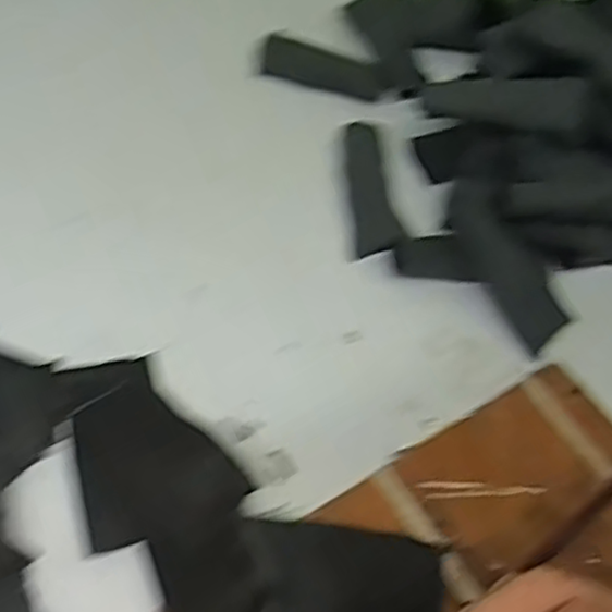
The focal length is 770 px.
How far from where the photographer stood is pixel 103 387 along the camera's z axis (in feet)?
1.448

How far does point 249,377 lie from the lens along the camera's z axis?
45.2 centimetres

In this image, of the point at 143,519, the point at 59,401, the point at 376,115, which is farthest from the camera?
the point at 376,115

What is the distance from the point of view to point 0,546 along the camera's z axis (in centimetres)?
37.9

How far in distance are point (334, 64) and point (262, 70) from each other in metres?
0.059

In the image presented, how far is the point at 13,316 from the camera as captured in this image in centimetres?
46.7

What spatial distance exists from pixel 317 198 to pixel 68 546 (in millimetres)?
285

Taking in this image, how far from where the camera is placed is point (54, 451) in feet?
1.350

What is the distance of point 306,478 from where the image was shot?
1.396ft

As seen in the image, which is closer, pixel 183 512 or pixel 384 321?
pixel 183 512

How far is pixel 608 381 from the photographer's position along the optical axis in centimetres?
48.5

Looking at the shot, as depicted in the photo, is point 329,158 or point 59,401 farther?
point 329,158

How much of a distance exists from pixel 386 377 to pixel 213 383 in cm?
10.4

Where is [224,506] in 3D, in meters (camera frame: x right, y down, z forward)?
(-0.042, 0.104, 0.391)

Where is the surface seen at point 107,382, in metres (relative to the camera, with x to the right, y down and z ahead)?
(-0.117, 0.045, 0.443)

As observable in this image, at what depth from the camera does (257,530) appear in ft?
1.255

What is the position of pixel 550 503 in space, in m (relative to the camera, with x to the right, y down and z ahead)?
(0.132, 0.107, 0.413)

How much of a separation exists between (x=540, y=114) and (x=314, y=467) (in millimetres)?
254

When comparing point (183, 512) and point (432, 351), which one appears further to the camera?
point (432, 351)

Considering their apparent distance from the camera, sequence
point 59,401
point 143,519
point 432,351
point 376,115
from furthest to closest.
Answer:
point 376,115 → point 432,351 → point 59,401 → point 143,519

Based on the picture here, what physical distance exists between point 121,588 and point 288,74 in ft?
1.334

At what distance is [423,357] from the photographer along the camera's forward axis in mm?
473

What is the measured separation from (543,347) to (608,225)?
0.278ft
